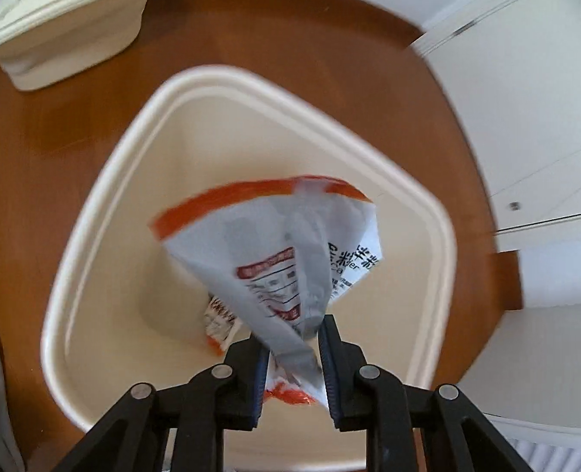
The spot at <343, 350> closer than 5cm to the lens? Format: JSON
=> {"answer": false}
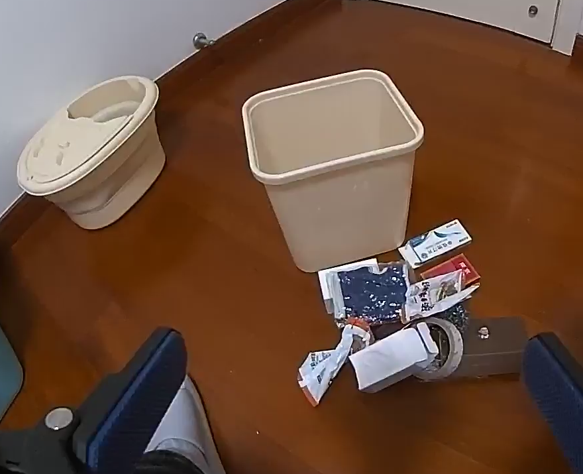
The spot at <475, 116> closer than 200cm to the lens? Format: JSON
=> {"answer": true}
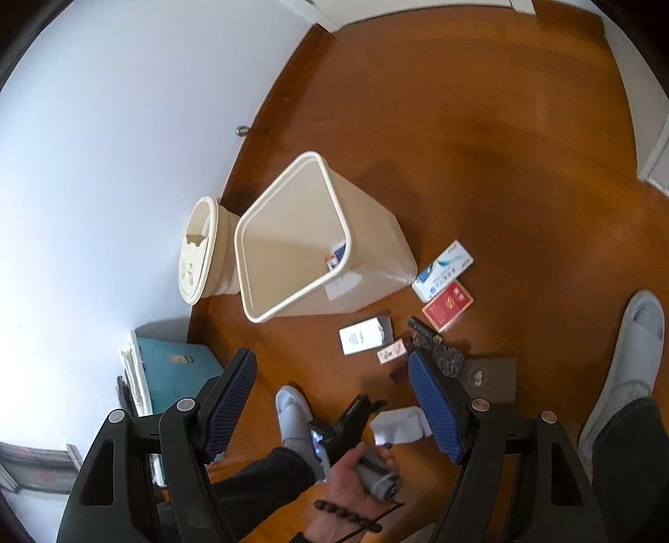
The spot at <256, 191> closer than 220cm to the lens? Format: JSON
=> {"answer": true}
